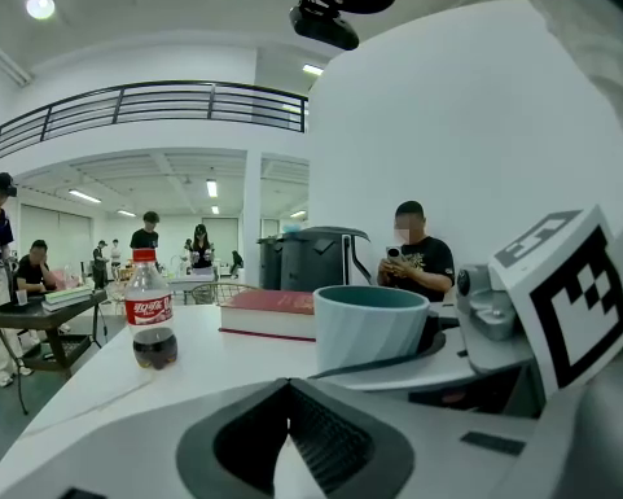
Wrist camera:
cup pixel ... column 373, row 325
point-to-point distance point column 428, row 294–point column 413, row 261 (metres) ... 0.2
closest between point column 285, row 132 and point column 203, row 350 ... point column 203, row 350
